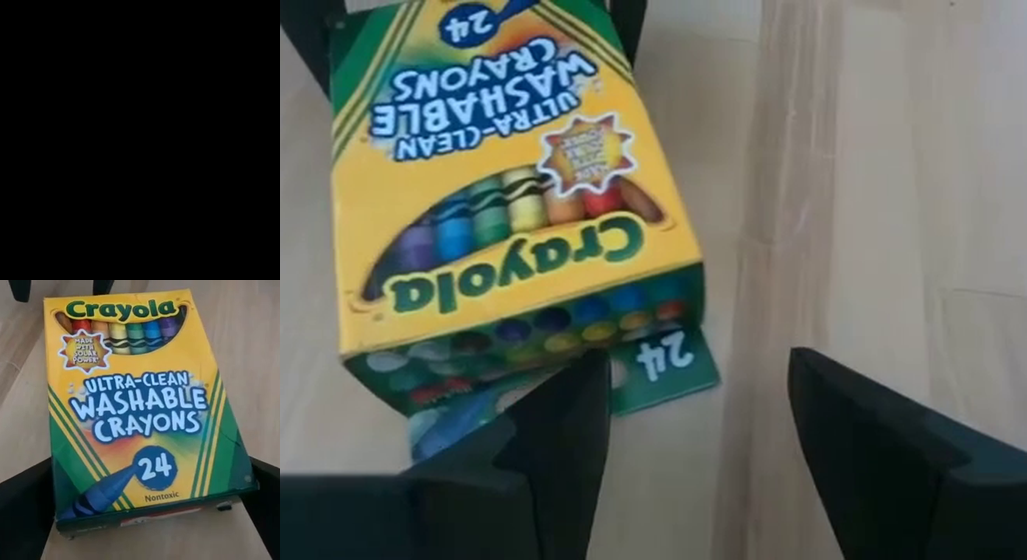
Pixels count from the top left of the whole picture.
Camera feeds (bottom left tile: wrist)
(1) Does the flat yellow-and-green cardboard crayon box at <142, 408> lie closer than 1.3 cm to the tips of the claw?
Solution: no
